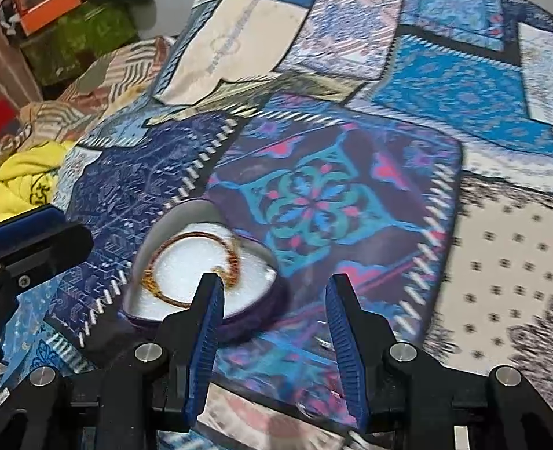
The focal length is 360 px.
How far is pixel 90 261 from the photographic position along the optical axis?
278 mm

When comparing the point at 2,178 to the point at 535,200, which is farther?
the point at 2,178

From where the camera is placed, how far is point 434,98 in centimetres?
42.2

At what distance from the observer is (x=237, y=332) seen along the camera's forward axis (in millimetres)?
209

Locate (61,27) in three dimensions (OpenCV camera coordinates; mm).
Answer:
(-920, -823, 1150)

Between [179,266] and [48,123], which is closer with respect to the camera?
[179,266]

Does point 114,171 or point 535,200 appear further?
point 114,171

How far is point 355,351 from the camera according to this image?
85 mm

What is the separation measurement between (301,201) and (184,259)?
96 millimetres

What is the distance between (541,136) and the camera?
35.5cm

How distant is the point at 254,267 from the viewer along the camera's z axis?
22.6 cm

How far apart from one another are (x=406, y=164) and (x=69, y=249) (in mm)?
240

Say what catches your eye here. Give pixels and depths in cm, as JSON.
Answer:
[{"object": "open purple jewelry box", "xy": [250, 316], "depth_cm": 20.4}]

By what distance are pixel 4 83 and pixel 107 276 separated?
1.779 m

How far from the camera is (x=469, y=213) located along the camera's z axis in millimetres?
229

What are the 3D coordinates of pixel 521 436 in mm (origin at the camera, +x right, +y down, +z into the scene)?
(49, 43, 50)

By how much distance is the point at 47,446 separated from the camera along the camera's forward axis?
0.162ft

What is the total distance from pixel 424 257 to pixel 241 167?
0.535 feet
